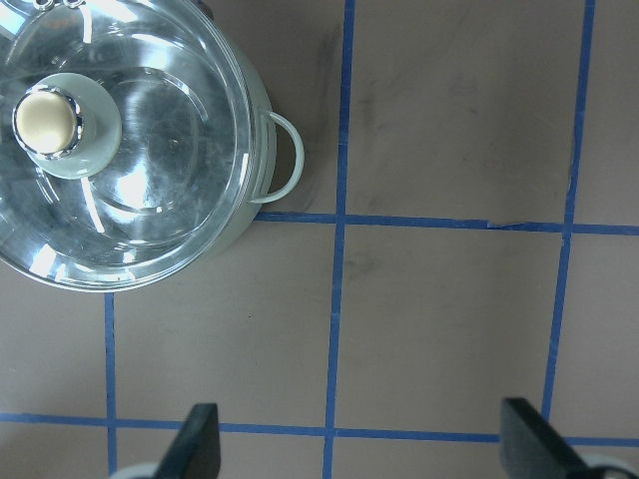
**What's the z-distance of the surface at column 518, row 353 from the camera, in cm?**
49.8

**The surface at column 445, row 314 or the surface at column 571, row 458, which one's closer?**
surface at column 571, row 458

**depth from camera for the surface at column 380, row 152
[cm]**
47.0

